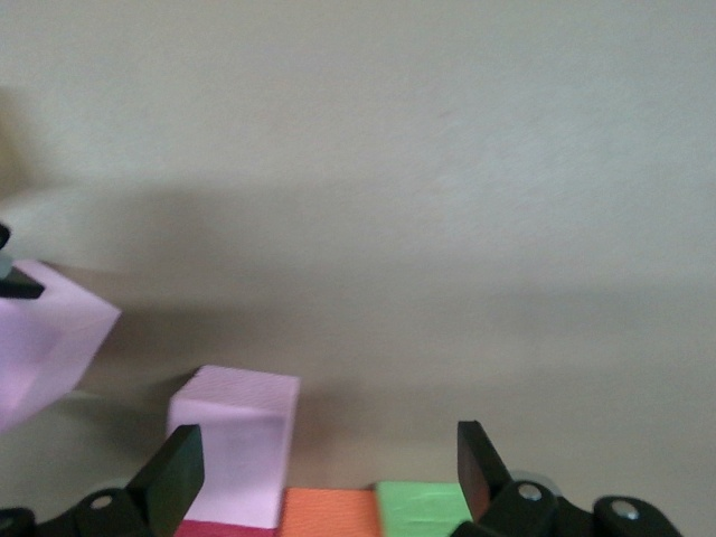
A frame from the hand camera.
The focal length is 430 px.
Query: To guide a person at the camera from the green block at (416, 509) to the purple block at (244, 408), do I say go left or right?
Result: left
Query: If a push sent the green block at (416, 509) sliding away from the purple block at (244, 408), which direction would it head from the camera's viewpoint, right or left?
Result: right
